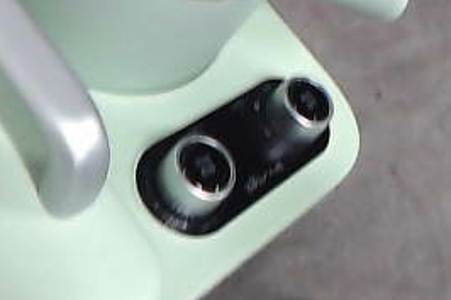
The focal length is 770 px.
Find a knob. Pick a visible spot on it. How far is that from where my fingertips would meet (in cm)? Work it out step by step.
Where the fingertips would meet: at (220, 238), depth ≈ 12.3 cm
Knob: at (195, 175), depth ≈ 35.0 cm
Forward = object depth − fingertip depth = 35.0 − 12.3 = 22.7 cm
Right of the fingertips ≈ -1.0 cm
Down from the fingertips ≈ 2.6 cm
Distance = √(forward² + right² + down²) = √(22.7² + (-1.0)² + 2.6²) = 22.9 cm
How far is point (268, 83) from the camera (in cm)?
42.7
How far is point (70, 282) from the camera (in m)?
0.277
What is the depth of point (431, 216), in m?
0.511
